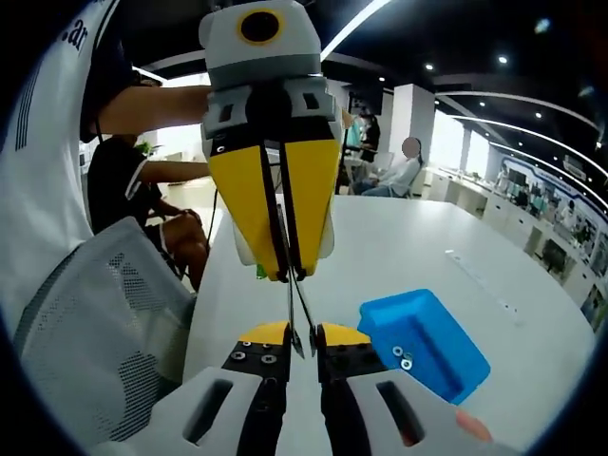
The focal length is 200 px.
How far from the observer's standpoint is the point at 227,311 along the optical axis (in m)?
0.256

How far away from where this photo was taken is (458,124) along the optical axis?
3424 mm

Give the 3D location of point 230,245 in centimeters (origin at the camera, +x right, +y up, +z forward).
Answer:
(-16.2, -2.8, 40.9)

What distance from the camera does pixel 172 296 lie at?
229 mm

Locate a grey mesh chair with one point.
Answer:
(96, 332)

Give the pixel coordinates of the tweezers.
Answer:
(306,311)

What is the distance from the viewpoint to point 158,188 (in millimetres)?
811

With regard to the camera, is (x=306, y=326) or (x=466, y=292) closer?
(x=306, y=326)

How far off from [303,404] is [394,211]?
685 mm

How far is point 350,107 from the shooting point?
5.350ft

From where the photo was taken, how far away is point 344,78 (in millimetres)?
3377

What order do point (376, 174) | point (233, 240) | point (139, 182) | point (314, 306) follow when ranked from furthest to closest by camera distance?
point (376, 174) > point (139, 182) > point (233, 240) > point (314, 306)

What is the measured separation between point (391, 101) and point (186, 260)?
477.0cm

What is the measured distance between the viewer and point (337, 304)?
11.40 inches

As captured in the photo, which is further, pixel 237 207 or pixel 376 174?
pixel 376 174

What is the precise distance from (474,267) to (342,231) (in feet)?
1.265

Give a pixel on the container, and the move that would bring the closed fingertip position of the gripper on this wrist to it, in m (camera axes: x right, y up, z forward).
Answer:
(451,373), offset (0.187, -0.124, 0.035)

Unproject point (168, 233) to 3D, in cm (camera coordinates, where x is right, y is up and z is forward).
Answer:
(-55.2, -0.2, 67.2)

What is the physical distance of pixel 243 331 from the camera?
23.0 cm

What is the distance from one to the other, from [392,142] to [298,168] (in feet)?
14.777
